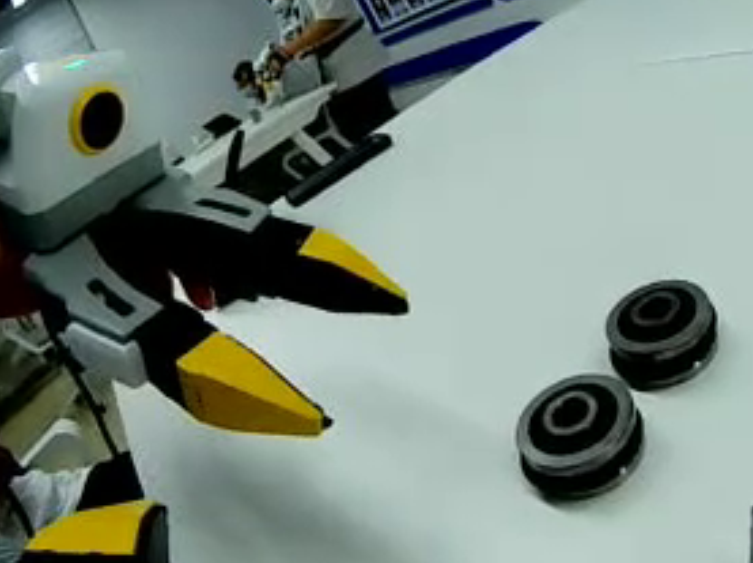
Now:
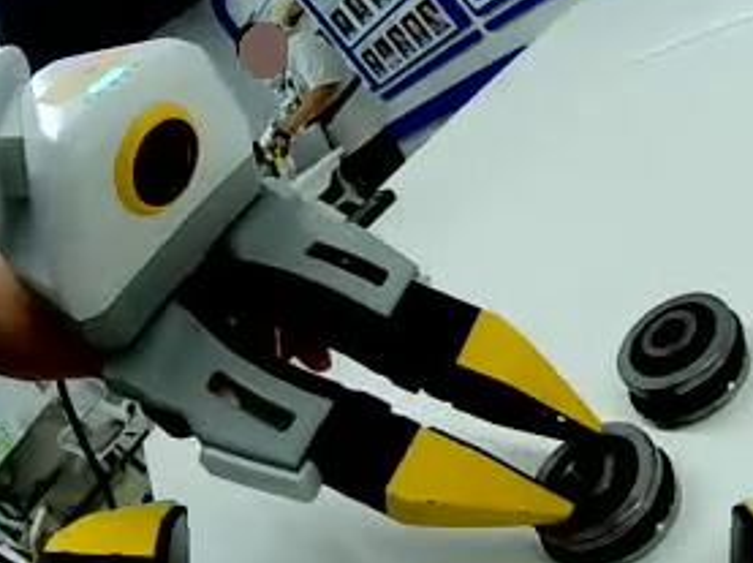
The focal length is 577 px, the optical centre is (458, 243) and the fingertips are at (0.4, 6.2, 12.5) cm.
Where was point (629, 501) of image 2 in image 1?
[603, 442]
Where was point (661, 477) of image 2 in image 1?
[633, 427]
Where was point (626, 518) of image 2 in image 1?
[598, 455]
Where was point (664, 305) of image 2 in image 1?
[653, 286]
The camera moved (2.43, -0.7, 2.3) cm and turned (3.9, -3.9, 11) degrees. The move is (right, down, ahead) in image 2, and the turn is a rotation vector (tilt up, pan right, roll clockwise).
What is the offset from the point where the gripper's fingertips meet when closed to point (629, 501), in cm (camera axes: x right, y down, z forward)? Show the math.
In image 1: (603, 442)
Lens distortion: significant, but it mostly cancels in the depth
With the camera's turn undone = (603, 442) rotated by (-3.9, 3.9, -11) degrees = (691, 455)
Shift in x = 691 - 629 = 62 px
Pixels from centre = 691 - 458 = 233 px
Depth = (focal length * move right - pixels from centre * move ahead) / shift = (577 * 2.43 - 233 * 2.3) / 62 = (1402.11 - 535.9) / 62 = 866.21 / 62 = 14.0 cm
Right of the camera: about 4.6 cm
Down from the camera: about 6.9 cm
Offset = (right, down, depth) - fingertips = (4.6, 6.9, 14.0) - (0.4, 6.2, 12.5) = (4.2, 0.7, 1.5) cm
Between the fingers? maybe
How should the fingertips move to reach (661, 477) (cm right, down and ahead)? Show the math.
In image 1: (633, 427)
Lens distortion: significant, but it mostly cancels in the depth
With the camera's turn undone = (633, 427) rotated by (-3.9, 3.9, -11) degrees = (719, 434)
Shift in x = 719 - 661 = 58 px
Pixels from centre = 719 - 458 = 261 px
Depth = (focal length * move right - pixels from centre * move ahead) / shift = (577 * 2.43 - 261 * 2.3) / 58 = (1402.11 - 600.3) / 58 = 801.81 / 58 = 13.8 cm
Right of the camera: about 5.4 cm
Down from the camera: about 6.2 cm
Offset = (right, down, depth) - fingertips = (5.4, 6.2, 13.8) - (0.4, 6.2, 12.5) = (5.0, 0.0, 1.3) cm
Between the fingers? no
